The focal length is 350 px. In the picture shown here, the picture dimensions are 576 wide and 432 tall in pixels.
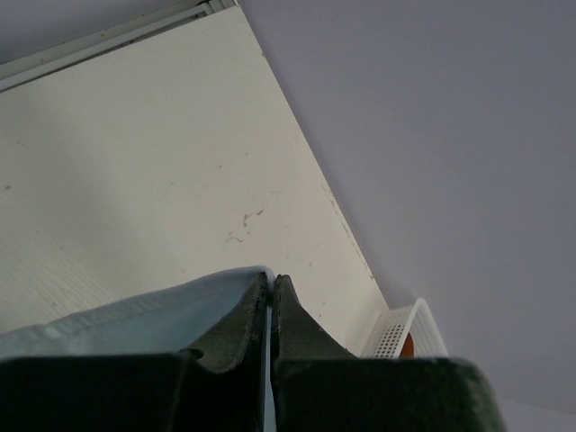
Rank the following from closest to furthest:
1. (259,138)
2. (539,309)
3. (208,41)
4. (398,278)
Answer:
(208,41)
(259,138)
(539,309)
(398,278)

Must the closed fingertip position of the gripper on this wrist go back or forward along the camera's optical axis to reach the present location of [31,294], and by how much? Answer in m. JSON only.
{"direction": "forward", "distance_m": 0.215}

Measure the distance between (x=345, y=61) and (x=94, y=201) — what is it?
44.1 cm

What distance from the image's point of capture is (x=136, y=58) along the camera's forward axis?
469 mm

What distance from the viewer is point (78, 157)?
1.337ft

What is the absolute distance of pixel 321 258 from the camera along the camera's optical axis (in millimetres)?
730

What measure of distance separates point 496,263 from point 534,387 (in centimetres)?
40.4

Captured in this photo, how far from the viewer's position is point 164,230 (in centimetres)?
47.9

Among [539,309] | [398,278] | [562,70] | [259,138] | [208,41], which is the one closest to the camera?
[562,70]

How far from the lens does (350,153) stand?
697 millimetres

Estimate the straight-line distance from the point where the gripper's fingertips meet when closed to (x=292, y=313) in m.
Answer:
0.052

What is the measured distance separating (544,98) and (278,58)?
1.417 ft

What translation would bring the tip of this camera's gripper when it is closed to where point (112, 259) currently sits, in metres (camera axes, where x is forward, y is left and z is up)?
(0.278, 0.213, -0.025)

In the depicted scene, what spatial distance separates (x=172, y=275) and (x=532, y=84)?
0.559 meters

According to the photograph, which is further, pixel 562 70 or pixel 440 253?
pixel 440 253

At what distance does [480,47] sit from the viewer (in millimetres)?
478

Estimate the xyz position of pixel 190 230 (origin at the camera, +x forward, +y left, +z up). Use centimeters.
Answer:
(50.9, 15.0, -1.7)

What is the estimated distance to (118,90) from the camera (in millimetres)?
447

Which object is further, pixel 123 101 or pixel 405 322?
pixel 405 322

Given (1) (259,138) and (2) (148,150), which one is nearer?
(2) (148,150)

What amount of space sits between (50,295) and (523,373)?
0.975 m

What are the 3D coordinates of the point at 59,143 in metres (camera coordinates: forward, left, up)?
(0.394, 0.265, 0.085)

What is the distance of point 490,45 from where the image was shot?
0.470 metres

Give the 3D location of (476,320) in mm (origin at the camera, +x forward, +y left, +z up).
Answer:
(802, -421, -235)

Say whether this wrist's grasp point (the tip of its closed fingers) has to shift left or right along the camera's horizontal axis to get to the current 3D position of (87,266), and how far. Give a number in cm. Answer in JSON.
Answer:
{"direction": "left", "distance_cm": 23.2}

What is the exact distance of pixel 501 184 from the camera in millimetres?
579

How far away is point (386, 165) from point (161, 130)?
0.407 metres
